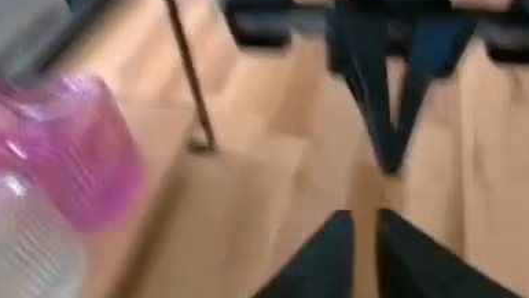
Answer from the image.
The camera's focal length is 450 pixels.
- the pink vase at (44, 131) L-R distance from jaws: 15.7 cm left
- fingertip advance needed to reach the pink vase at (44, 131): 12.2 cm
